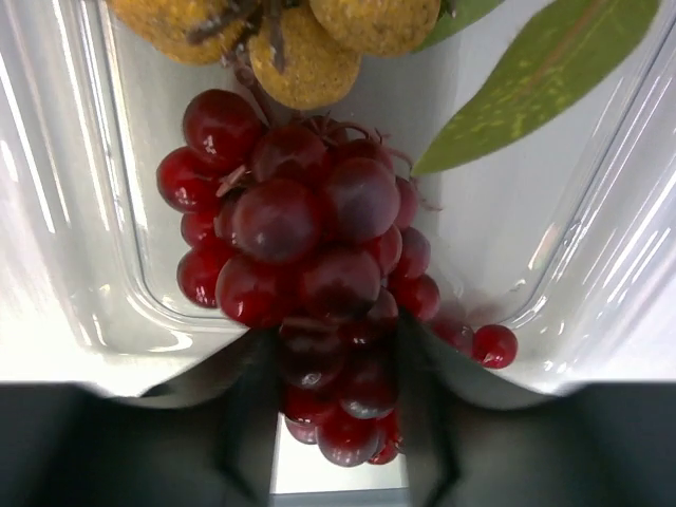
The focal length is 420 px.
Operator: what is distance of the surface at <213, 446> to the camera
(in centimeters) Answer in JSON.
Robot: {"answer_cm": 6.2}
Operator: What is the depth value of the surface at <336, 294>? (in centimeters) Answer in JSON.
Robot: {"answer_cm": 10.2}
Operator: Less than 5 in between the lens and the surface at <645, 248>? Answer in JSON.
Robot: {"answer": false}
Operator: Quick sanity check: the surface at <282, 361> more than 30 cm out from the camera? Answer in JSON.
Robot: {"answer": false}
